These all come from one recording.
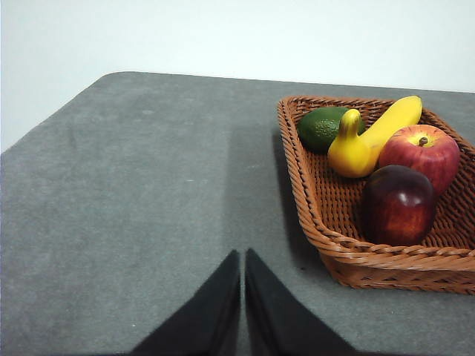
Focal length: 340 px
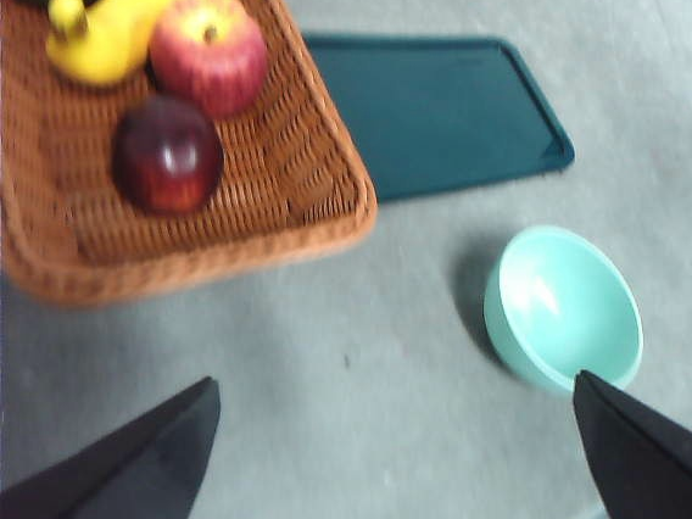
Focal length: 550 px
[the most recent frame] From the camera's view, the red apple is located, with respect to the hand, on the left.
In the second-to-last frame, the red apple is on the right.
